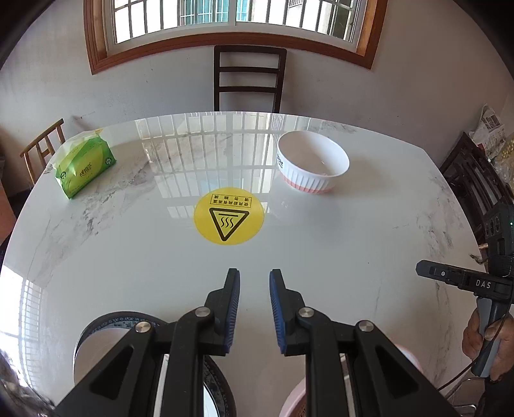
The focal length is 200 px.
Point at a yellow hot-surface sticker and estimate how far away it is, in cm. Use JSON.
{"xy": [229, 216], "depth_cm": 26.9}
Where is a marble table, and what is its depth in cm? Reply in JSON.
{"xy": [128, 257], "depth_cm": 22.2}
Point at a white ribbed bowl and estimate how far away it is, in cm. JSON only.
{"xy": [313, 162], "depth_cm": 32.4}
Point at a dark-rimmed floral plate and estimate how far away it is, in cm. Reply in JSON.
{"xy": [106, 334], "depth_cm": 13.2}
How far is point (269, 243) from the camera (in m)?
0.250
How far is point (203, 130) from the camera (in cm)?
39.0
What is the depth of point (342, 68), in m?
0.731
